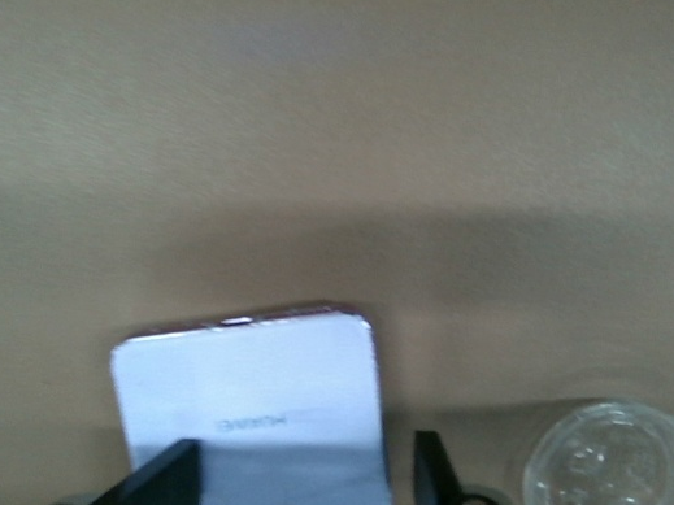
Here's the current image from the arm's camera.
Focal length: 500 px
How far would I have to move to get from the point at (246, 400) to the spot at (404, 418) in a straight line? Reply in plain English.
About 5.4 centimetres apart.
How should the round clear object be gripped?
Gently, by its sides.
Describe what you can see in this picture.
A blurry view of a tan surface with a flat white object with rounded corners, a round clear object at the lower right, and dark gripper fingers at the bottom edge.
